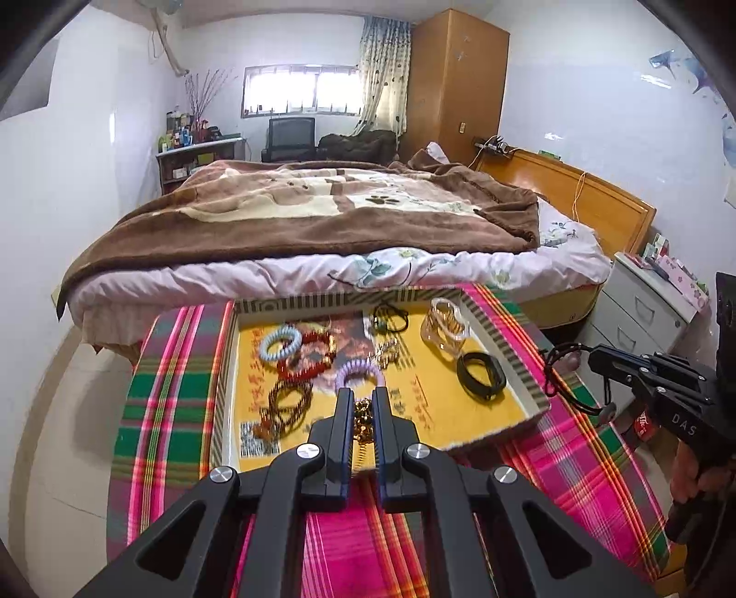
In this image, the depth of the spot at (542, 432) is roughly 26 cm.
With the spot at (594, 426) set to zero depth, the spot at (287, 184) sits at 79 cm.
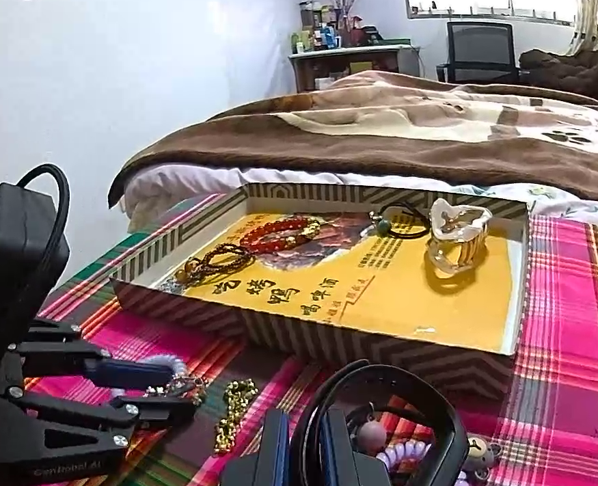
In this image, the depth of the spot at (302, 449) is roughly 11 cm.
With the spot at (192, 474) set to zero depth, the spot at (56, 33) sits at 104 cm.
